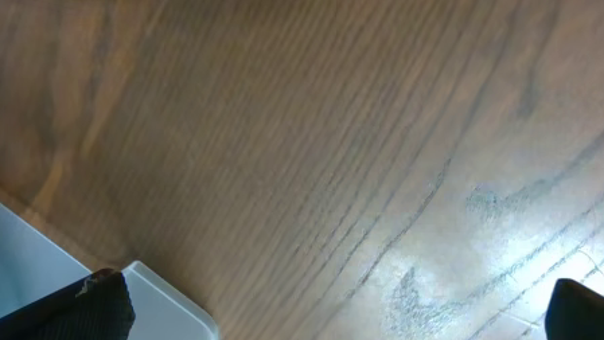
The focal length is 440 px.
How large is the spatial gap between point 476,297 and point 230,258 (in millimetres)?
137

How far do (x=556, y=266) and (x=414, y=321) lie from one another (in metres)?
0.082

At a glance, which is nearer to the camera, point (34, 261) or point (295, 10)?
point (295, 10)

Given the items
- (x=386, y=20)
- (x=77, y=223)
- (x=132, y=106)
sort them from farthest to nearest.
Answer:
(x=77, y=223), (x=132, y=106), (x=386, y=20)

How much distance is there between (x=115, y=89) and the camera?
229 millimetres

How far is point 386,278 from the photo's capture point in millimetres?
239

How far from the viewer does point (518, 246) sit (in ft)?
0.738

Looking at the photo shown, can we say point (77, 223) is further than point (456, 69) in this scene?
Yes

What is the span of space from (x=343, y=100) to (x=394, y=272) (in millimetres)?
98

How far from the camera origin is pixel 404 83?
209 millimetres

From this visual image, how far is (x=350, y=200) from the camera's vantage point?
9.03 inches

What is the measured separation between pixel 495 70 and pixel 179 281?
20.4 cm

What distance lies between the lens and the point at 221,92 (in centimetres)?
22.2

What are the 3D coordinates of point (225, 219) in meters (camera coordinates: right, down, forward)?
(-0.041, 0.027, 0.241)

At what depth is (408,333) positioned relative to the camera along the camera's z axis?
24.7cm

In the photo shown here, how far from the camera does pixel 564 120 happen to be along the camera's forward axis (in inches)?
8.04

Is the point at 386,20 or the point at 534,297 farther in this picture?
the point at 534,297

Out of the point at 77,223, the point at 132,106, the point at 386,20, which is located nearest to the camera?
the point at 386,20

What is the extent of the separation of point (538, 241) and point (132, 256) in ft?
0.729

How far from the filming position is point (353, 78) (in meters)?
0.212

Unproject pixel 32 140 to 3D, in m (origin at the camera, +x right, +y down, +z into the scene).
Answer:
(-0.143, -0.016, 0.242)

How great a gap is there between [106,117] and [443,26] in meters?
0.176

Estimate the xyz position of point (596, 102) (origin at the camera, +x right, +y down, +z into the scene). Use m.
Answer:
(0.143, -0.033, 0.200)
